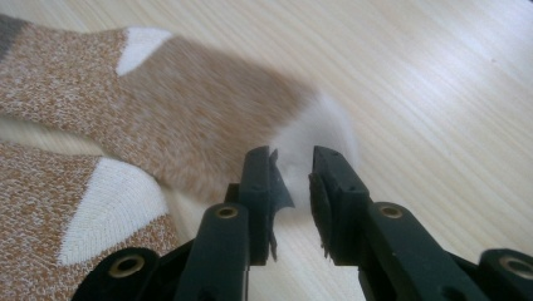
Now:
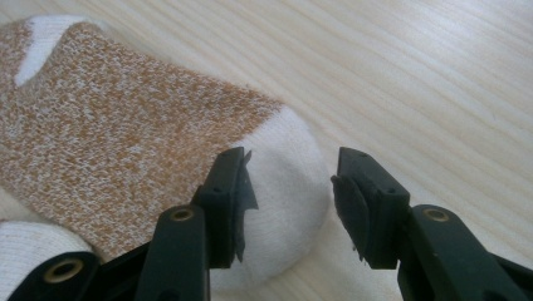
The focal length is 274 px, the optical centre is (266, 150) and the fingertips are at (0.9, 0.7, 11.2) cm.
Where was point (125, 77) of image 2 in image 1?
[199, 68]
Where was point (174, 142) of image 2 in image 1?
[229, 118]
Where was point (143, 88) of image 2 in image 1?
[211, 76]
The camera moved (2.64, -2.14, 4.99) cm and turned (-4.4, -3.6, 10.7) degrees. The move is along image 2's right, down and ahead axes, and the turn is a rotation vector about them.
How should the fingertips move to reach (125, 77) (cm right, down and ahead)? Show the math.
Match in image 1: (199, 68)
Lens distortion: small
Corrected for the turn = (199, 68) rotated by (4.4, 3.6, -10.7) degrees = (199, 59)
Shift in x = 199 - 125 = 74 px
Pixels from centre = 199 - 266 = -67 px
Depth = (focal length * move right - pixels from centre * move ahead) / shift = (274 * 2.64 - (-67) * 4.99) / 74 = (723.36 - (-334.33)) / 74 = 1057.69 / 74 = 14.3 cm
Right of the camera = (x - centre x) * depth / focal length = (125 - 266) * 14.3 / 274 = -7.4 cm
Down from the camera = (y - centre y) * depth / focal length = (77 - 150) * 14.3 / 274 = -3.8 cm
From the fingertips = (right, down, depth) - fingertips = (-7.4, -3.8, 14.3) - (0.9, 0.7, 11.2) = (-8.3, -4.5, 3.1) cm
Would closing now pinch that exact spot? no
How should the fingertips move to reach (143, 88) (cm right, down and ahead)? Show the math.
Match in image 1: (211, 76)
Lens distortion: small
Corrected for the turn = (211, 76) rotated by (4.4, 3.6, -10.7) degrees = (213, 64)
Shift in x = 213 - 143 = 70 px
Pixels from centre = 213 - 266 = -53 px
Depth = (focal length * move right - pixels from centre * move ahead) / shift = (274 * 2.64 - (-53) * 4.99) / 70 = (723.36 - (-264.47)) / 70 = 987.83 / 70 = 14.1 cm
Right of the camera = (x - centre x) * depth / focal length = (143 - 266) * 14.1 / 274 = -6.3 cm
Down from the camera = (y - centre y) * depth / focal length = (88 - 150) * 14.1 / 274 = -3.2 cm
From the fingertips = (right, down, depth) - fingertips = (-6.3, -3.2, 14.1) - (0.9, 0.7, 11.2) = (-7.2, -3.9, 2.9) cm
Would closing now pinch that exact spot? no
